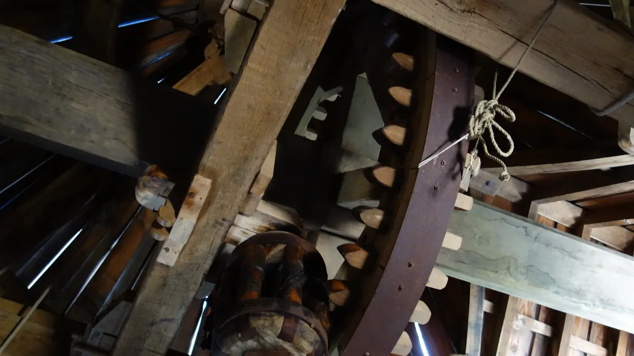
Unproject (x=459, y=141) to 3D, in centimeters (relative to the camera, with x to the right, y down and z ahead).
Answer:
(38, -10, 150)

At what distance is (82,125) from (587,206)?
235cm

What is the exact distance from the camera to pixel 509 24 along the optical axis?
134 centimetres

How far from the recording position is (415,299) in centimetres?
149

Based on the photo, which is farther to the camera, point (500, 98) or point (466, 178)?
point (500, 98)

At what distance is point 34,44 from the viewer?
5.47 ft

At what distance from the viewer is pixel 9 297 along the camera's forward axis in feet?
6.89

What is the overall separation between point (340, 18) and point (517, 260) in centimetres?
111

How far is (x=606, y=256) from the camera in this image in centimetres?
222

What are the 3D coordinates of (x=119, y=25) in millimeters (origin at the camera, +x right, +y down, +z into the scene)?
(-1153, -894, 3474)

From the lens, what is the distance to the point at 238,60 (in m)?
1.49

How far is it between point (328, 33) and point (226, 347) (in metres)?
0.81

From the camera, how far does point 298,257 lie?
158cm

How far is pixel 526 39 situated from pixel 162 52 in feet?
8.90

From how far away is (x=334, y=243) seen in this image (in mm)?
1866

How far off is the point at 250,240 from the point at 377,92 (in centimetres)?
58

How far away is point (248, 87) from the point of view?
1.34 meters

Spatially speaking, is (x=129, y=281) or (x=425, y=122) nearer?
(x=425, y=122)

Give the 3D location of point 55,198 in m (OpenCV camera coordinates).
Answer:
(-1.23, 0.10, 2.77)

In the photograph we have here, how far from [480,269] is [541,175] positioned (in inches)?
32.6

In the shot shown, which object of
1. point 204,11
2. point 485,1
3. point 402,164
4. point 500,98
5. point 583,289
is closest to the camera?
point 485,1

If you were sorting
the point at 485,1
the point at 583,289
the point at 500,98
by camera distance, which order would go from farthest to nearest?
the point at 500,98, the point at 583,289, the point at 485,1

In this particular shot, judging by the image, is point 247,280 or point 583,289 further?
point 583,289
